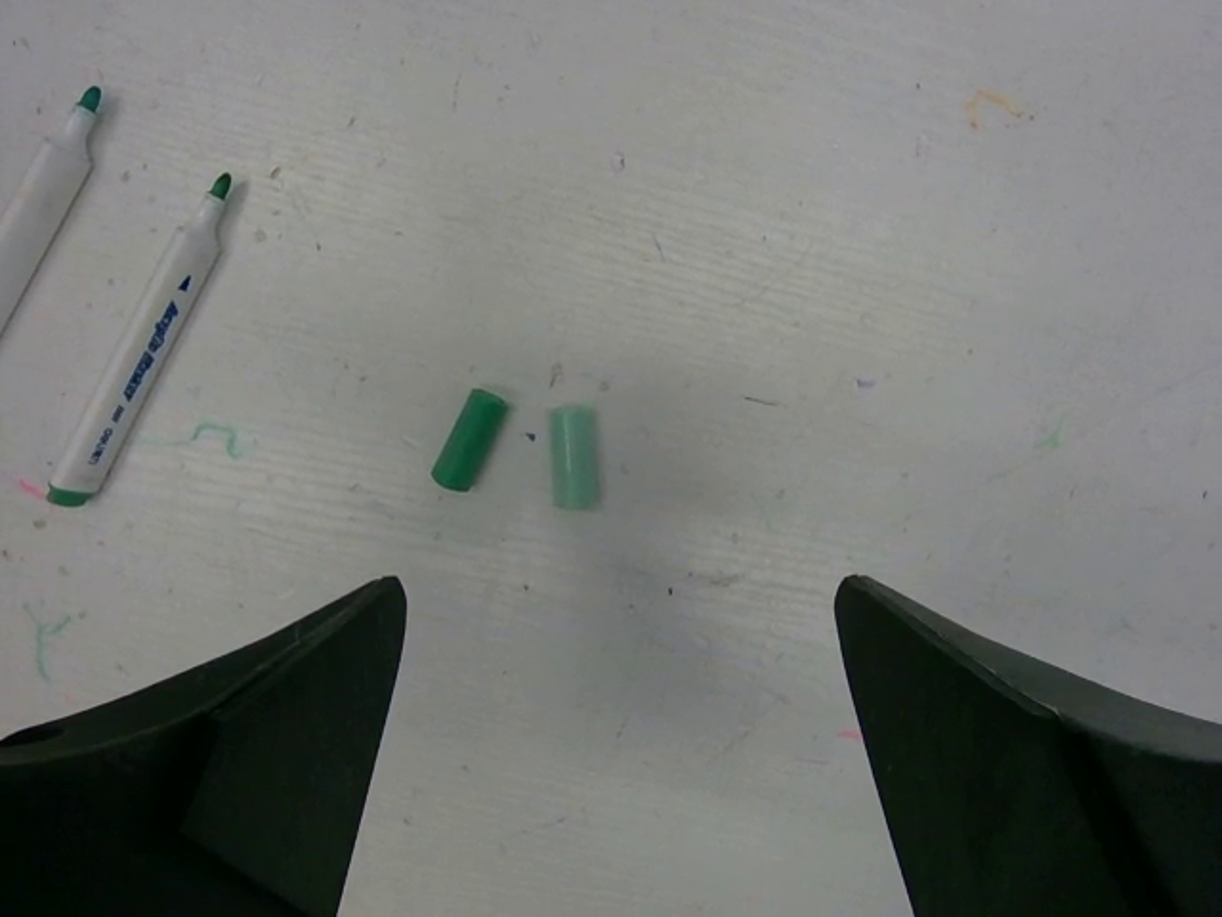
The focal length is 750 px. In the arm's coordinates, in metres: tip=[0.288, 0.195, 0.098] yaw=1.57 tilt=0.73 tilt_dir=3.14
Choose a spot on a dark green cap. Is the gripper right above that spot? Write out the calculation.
Dark green cap: pixel (472, 438)
Going straight down, the gripper lands at: (622, 486)
Error right in the picture ≈ -0.044 m
Error up in the picture ≈ 0.016 m
Picture right, in the arm's axes = (cos(yaw), sin(yaw)) = (cos(1.57), sin(1.57)) = (0.001, 1.000)
Picture up, in the arm's axes = (-sin(yaw), cos(yaw)) = (-1.000, 0.001)
Move = error right × picture right + error up × picture up = -0.044 × (0.001, 1.000) + 0.016 × (-1.000, 0.001) = (-0.016, -0.044) m
New position = tip + move = (0.288, 0.195) + (-0.016, -0.044) = (0.272, 0.151) m
Length of the move = √((-0.016)² + (-0.044)²) = 0.047 m
Lined up (within 0.02 m)? 0.047 ≥ 0.02, so no
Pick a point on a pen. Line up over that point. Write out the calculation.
Pen: pixel (159, 319)
Going straight down, the gripper lands at: (622, 486)
Error right in the picture ≈ -0.134 m
Error up in the picture ≈ 0.051 m
Picture right, in the arm's axes = (cos(yaw), sin(yaw)) = (cos(1.57), sin(1.57)) = (0.001, 1.000)
Picture up, in the arm's axes = (-sin(yaw), cos(yaw)) = (-1.000, 0.001)
Move = error right × picture right + error up × picture up = -0.134 × (0.001, 1.000) + 0.051 × (-1.000, 0.001) = (-0.051, -0.134) m
New position = tip + move = (0.288, 0.195) + (-0.051, -0.134) = (0.237, 0.061) m
Length of the move = √((-0.051)² + (-0.134)²) = 0.143 m
Lined up before moving (within 0.02 m)? 0.143 ≥ 0.02, so no
